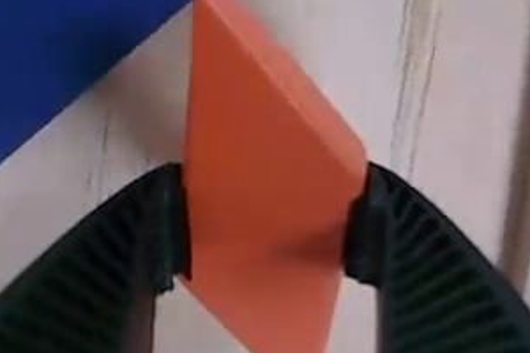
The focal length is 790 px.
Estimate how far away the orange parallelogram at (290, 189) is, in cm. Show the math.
True size ≈ 2.8 cm
Endpoints: (183, 182), (361, 194)
Apparent size = sqrt((361 - 183)^2 + (194 - 182)^2) = 178 px
Distance from the camera = focal length * true size / apparent size = 790 * 2.8 / 178 = 12.4 cm
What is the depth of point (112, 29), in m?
0.136
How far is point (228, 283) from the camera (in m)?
0.132
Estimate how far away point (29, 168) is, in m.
0.146
